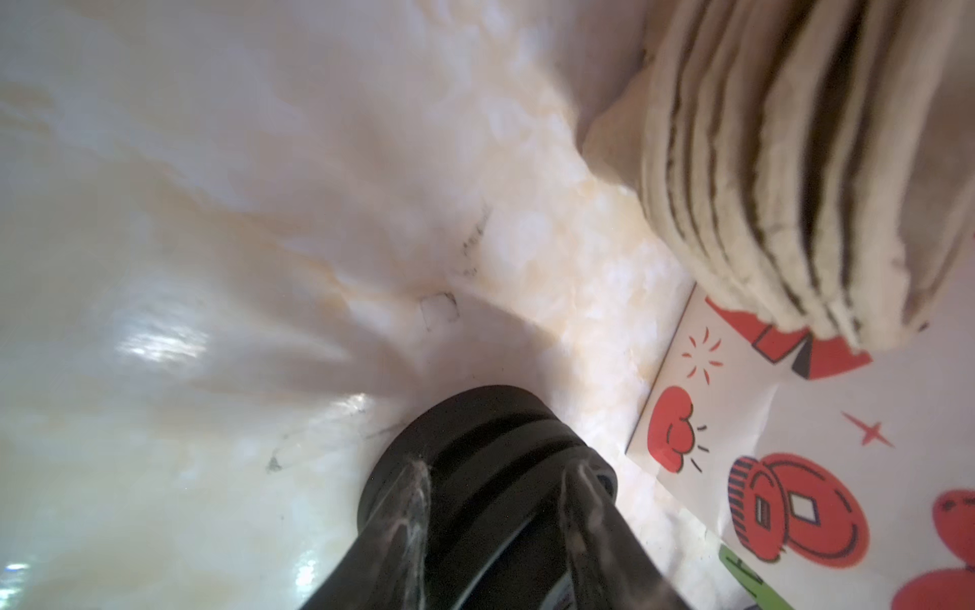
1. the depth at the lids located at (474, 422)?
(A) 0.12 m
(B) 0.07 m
A
